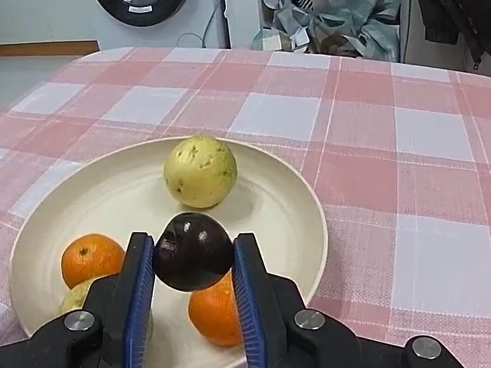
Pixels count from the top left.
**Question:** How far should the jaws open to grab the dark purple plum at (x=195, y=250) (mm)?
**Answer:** I'd put it at 25 mm.

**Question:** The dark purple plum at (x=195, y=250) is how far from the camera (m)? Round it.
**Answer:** Approximately 0.11 m.

